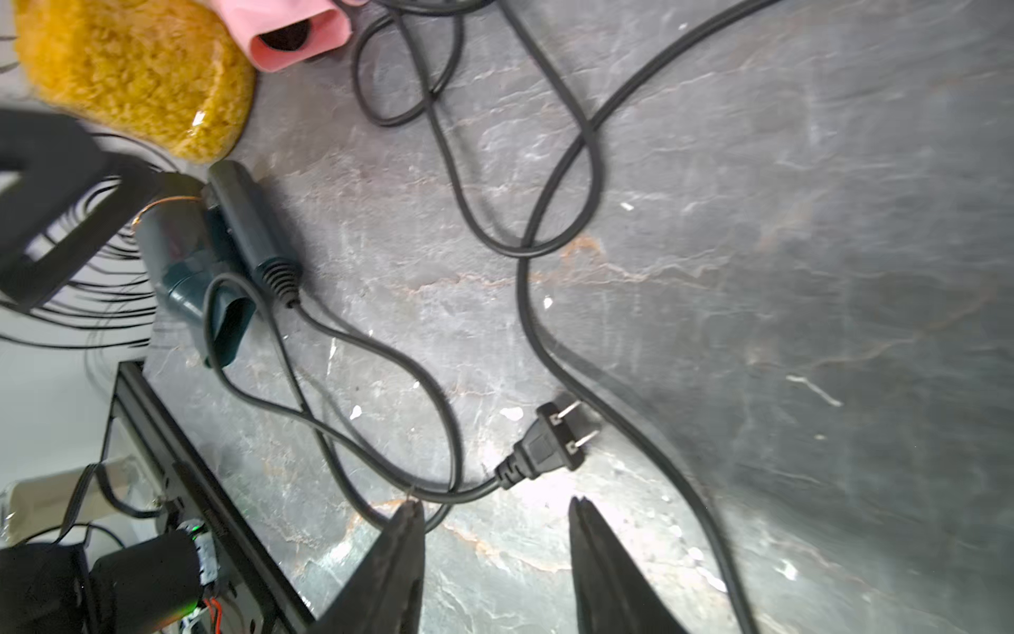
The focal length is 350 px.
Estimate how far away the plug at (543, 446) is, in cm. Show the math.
Real size ≈ 2.5 cm
Endpoints: (525, 434), (575, 468)
Size in pixels = sqrt((575 - 525)^2 + (468 - 434)^2) = 60 px
Distance = focal length * real size / size in pixels = 350 * 2.5 / 60 = 14.6 cm
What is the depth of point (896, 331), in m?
0.111
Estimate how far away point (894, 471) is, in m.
0.109
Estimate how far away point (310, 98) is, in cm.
28.3
